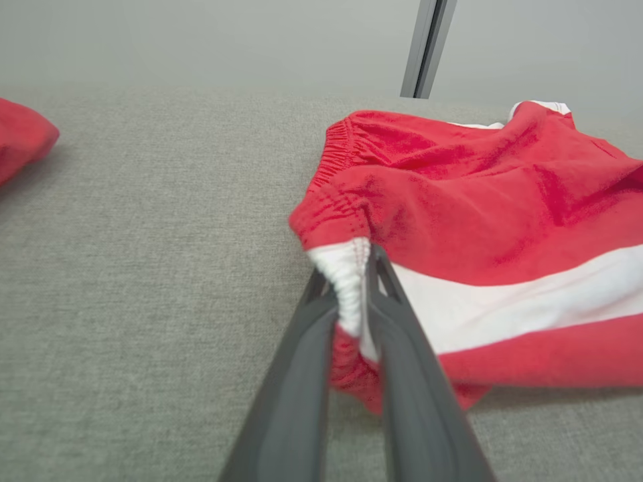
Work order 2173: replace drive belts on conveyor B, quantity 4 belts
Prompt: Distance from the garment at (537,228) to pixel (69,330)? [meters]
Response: About 0.233 metres apart.

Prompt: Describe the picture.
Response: A gripper's dark jaws are at the gathered edge of a piece of striped fabric lying on a flat surface, with another bit of fabric at the left edge.

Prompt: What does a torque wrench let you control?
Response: How tightly a fastener is turned

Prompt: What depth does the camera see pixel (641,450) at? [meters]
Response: Looks like 0.113 metres.

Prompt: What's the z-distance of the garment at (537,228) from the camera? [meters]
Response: Somewhere near 0.174 metres.

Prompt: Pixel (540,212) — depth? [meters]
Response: Roughly 0.180 metres from the viewpoint.

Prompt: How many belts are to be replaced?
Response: The work order calls for 4 belts.

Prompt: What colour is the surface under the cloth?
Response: Grey

